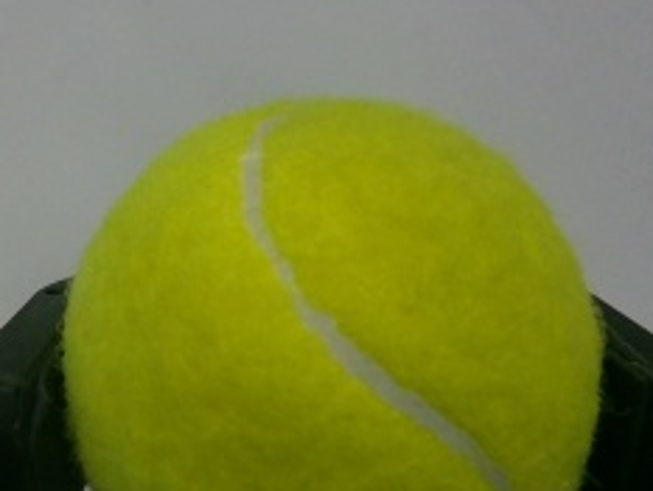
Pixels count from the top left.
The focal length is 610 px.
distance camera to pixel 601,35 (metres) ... 0.216
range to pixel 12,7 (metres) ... 0.192
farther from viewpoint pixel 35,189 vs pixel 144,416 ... pixel 35,189
